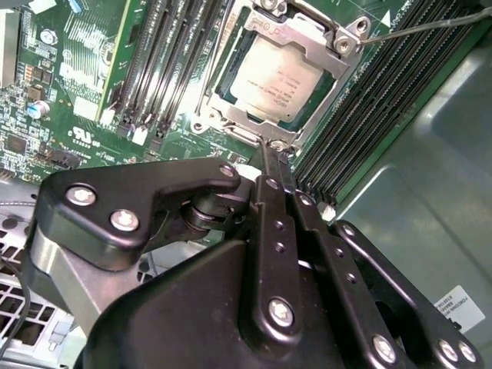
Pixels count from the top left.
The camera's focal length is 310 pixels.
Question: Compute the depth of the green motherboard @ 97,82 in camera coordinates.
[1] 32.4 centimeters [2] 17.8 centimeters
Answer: 2

